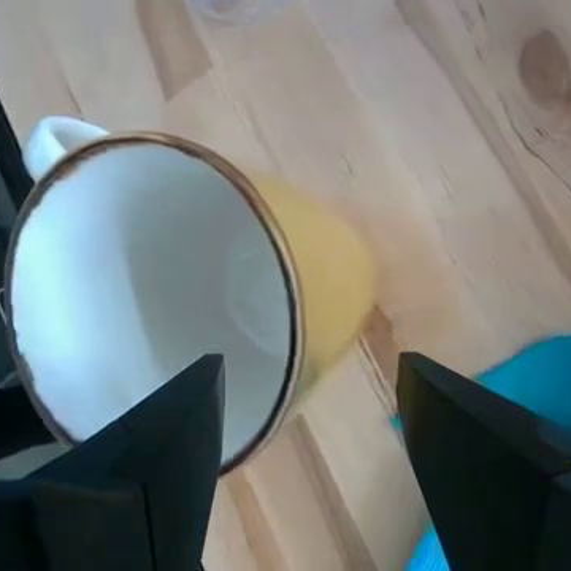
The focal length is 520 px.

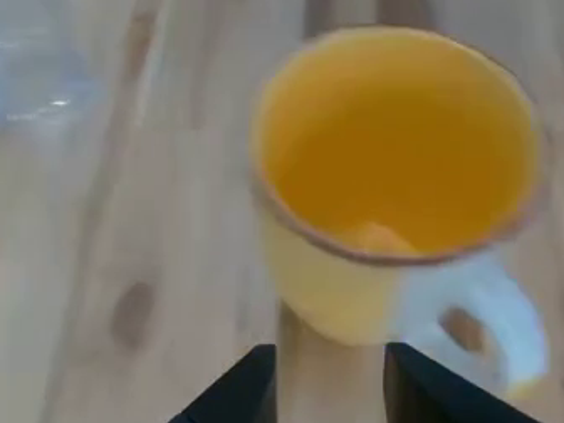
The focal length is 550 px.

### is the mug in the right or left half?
Right.

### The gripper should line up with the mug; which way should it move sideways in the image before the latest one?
Left.

